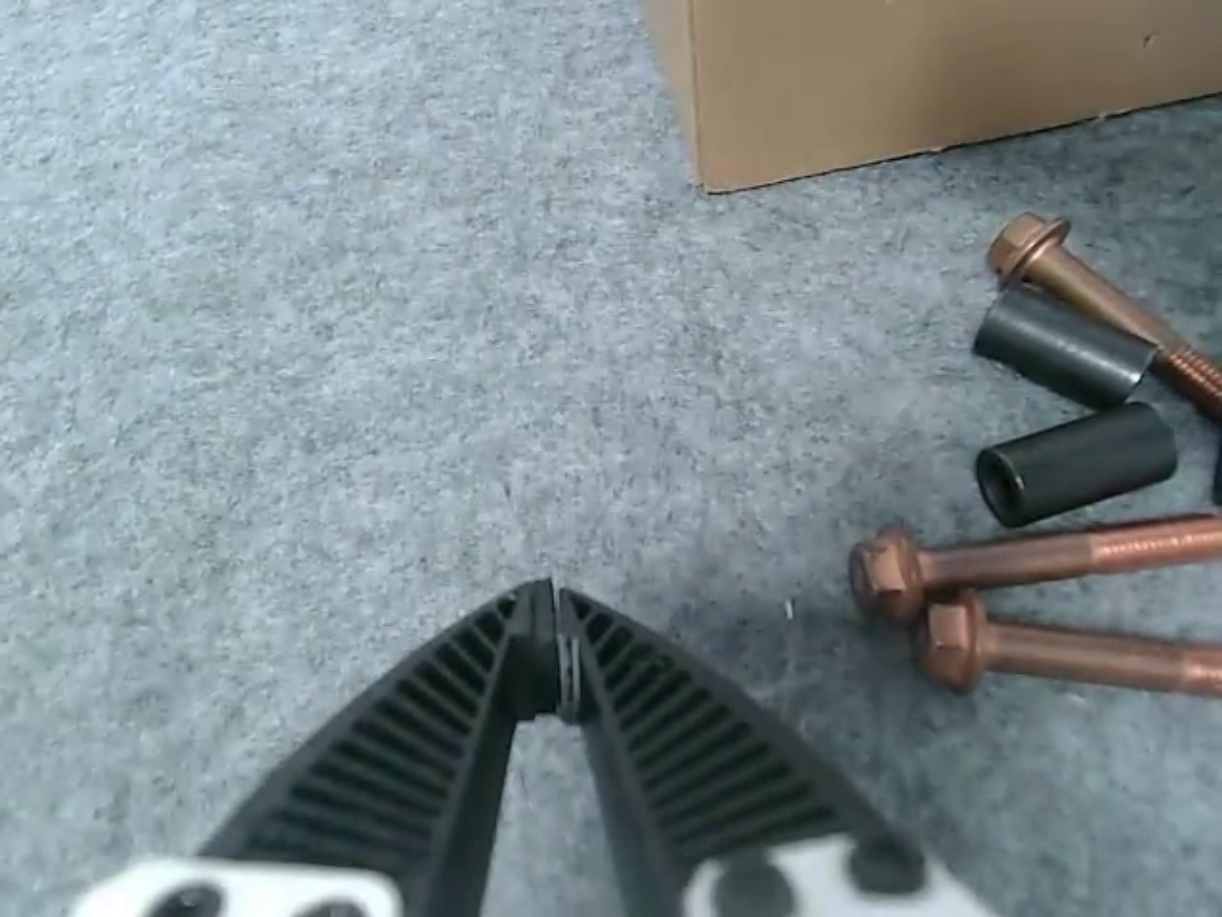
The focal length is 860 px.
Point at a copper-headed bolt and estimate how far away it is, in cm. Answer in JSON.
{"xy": [1028, 253], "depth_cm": 20.6}
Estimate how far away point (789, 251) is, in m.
0.234
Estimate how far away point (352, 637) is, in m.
0.194
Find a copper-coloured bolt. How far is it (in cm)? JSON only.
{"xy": [898, 574], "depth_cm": 16.7}
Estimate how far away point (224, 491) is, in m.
0.218
